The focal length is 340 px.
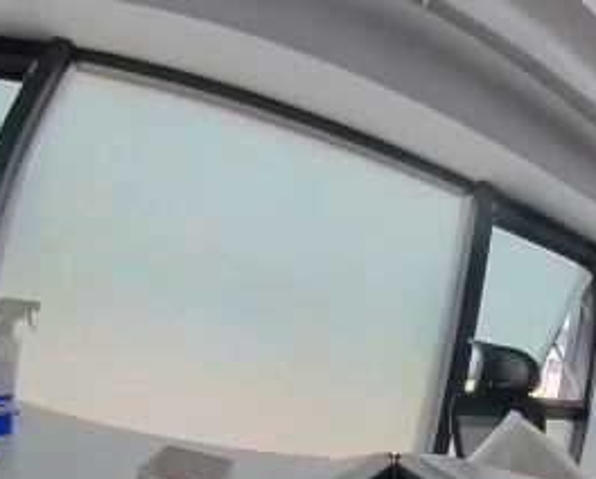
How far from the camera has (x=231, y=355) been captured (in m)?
1.063

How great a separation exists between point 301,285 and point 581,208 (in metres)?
1.169

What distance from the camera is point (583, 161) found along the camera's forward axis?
102.6cm

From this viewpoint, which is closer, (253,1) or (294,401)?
(253,1)

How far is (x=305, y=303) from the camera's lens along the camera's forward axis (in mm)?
1124

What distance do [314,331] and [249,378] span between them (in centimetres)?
26.2

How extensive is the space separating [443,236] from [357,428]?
0.801 meters

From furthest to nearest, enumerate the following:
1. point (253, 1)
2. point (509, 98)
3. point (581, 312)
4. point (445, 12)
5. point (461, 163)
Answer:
point (581, 312), point (461, 163), point (509, 98), point (253, 1), point (445, 12)

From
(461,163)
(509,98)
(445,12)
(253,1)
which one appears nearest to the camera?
(445,12)

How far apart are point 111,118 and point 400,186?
104.7 centimetres

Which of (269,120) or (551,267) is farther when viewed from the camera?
(551,267)

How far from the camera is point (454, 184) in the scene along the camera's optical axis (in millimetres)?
1223

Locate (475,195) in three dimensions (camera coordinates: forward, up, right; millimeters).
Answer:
(1214, 192, 682)

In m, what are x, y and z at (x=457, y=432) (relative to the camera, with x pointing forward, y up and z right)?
(0.647, -0.452, 0.352)

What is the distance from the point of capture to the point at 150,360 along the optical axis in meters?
1.026

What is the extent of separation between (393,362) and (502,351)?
16.55 inches

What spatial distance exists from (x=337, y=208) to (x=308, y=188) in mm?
123

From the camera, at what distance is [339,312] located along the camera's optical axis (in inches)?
44.71

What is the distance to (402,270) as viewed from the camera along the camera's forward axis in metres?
1.196

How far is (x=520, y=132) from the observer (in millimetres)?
982

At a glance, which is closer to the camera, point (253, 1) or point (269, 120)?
point (253, 1)

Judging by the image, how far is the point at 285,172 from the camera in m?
1.198

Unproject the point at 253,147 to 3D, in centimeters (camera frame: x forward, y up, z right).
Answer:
(119.9, 31.2, -15.5)
